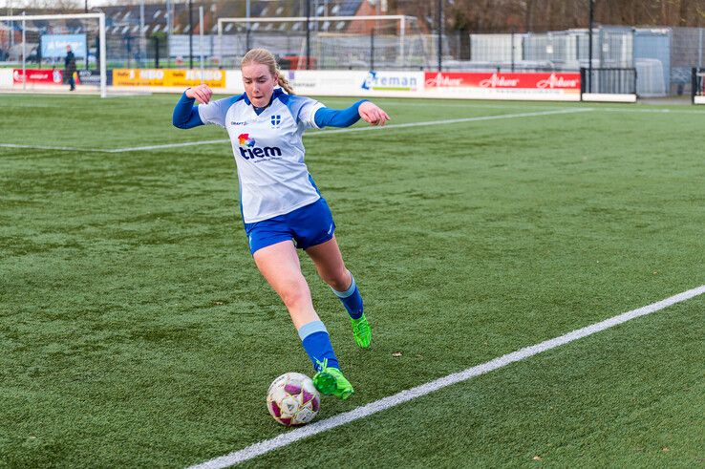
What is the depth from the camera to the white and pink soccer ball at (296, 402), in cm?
478.5
